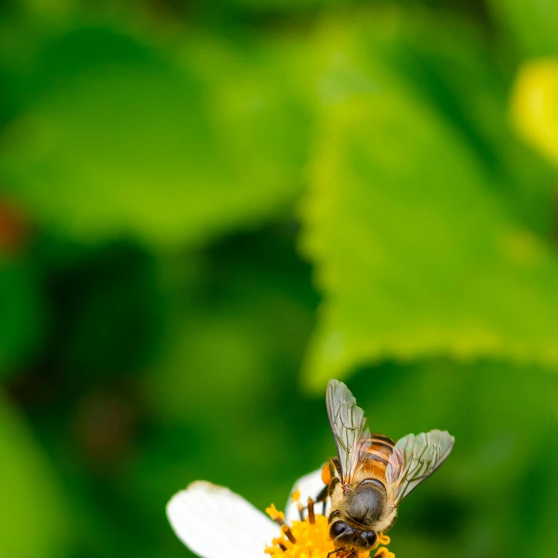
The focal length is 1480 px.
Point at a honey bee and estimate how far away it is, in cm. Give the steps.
Position in the image: (372, 474)
Edges: (352, 557), (353, 393)
Apparent size = sqrt((353 - 352)^2 + (557 - 393)^2) = 164 px
True size: about 1.4 cm
Distance = focal length * true size / apparent size = 1480 * 1.4 / 164 = 12.6 cm
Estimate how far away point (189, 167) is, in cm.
18.8
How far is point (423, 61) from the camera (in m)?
0.177
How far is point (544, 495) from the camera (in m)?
0.184
